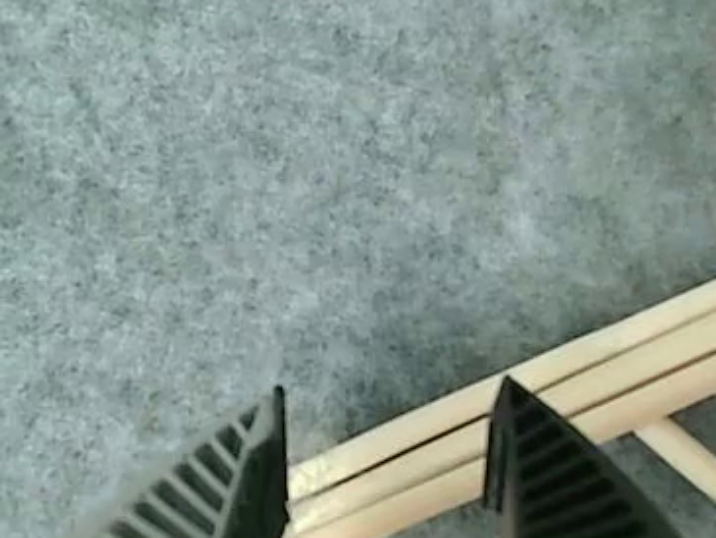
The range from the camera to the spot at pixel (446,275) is 15.6 centimetres.
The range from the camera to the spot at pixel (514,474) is 10.9 centimetres.
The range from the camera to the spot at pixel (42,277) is 16.3 centimetres.
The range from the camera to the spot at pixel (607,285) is 15.4 centimetres.
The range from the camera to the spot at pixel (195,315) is 16.0 centimetres.
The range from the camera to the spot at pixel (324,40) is 16.4 centimetres.
